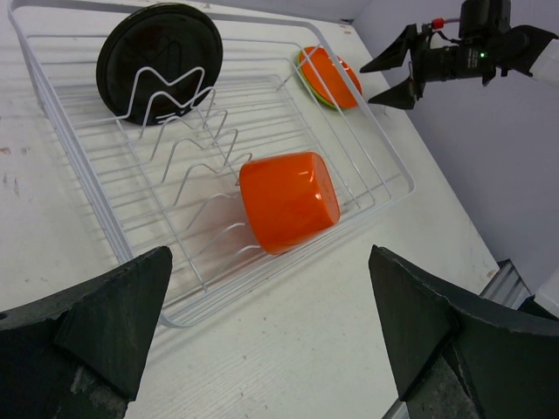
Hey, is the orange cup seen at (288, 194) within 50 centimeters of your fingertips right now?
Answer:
yes
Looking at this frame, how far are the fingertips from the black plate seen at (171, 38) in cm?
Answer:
around 31.3 centimeters
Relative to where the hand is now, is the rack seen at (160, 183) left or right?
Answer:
left
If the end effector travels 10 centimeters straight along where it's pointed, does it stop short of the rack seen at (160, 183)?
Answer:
yes
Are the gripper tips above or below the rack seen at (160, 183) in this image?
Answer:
below
